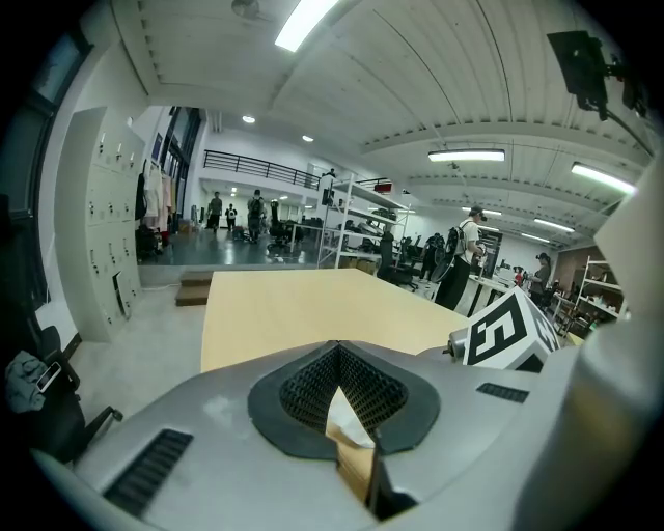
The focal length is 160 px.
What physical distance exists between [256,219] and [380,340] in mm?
4252

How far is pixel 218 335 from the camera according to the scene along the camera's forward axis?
0.329 m

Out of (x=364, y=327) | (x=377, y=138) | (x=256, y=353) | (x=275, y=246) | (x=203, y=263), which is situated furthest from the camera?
(x=275, y=246)

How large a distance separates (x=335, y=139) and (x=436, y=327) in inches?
124.44

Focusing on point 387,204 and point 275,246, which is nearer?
point 387,204

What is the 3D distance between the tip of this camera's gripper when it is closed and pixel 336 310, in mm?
494

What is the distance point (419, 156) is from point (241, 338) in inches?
146.56

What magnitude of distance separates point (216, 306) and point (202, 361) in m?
0.236

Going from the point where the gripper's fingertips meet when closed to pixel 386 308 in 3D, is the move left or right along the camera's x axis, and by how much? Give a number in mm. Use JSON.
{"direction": "right", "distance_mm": 219}

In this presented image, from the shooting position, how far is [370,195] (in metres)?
2.791

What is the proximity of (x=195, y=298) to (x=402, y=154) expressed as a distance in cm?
411.1

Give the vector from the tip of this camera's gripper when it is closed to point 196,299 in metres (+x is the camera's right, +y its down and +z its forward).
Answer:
(-1.584, 0.339, 1.317)

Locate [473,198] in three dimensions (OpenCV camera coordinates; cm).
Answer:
(407.1, -195.4, 353.4)

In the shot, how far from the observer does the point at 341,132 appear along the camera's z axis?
2304 mm

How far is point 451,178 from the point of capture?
294.6cm

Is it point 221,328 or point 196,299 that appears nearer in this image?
point 221,328

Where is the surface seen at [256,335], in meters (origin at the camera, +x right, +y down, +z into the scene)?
(-0.210, 0.190, 0.375)

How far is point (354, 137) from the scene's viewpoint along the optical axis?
241.3cm

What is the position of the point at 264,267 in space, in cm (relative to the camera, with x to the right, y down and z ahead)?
(-117.5, 3.7, 246.6)

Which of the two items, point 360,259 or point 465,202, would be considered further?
point 465,202

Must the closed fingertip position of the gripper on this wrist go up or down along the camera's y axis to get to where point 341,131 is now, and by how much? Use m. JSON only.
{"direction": "up", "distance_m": 2.404}

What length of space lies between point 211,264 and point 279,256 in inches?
53.63

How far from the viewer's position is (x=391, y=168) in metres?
3.362

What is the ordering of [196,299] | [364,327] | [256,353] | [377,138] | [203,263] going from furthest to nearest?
[377,138] > [203,263] > [196,299] > [364,327] > [256,353]

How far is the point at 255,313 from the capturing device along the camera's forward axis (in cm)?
46.4

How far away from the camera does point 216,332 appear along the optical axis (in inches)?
13.20

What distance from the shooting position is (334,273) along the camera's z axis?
3.462ft
